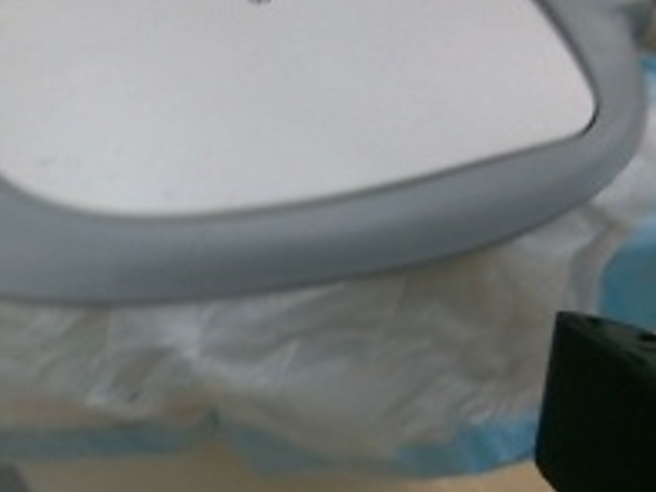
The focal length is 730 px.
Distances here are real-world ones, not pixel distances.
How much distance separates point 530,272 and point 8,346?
4.38 inches

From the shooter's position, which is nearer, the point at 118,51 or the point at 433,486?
the point at 118,51

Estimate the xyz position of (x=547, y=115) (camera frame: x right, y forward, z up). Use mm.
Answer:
(47, 174, 28)

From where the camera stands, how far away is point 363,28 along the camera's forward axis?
0.185 meters

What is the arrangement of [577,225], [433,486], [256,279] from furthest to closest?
[433,486], [577,225], [256,279]

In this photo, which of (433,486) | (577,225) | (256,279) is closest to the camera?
(256,279)

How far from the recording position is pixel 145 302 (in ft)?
0.452

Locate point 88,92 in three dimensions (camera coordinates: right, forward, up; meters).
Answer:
(-0.054, 0.162, 0.035)

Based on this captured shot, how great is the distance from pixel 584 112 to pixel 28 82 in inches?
4.95

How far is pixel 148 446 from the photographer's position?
17.2 cm

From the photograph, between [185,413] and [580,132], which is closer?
[185,413]

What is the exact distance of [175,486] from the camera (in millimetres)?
224

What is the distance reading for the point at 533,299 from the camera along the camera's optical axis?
169 millimetres

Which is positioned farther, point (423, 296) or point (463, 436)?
point (463, 436)

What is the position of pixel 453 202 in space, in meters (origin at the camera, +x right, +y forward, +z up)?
(0.025, 0.156, 0.008)

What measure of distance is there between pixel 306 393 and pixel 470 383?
0.047 meters

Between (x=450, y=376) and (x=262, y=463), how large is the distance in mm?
50

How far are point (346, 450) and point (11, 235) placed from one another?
90 mm

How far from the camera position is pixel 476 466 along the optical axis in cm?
18.8

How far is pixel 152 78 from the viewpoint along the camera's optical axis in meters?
0.166

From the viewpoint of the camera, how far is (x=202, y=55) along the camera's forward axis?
17.4 cm

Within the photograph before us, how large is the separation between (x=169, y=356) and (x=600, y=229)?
97mm

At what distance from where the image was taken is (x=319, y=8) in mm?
189
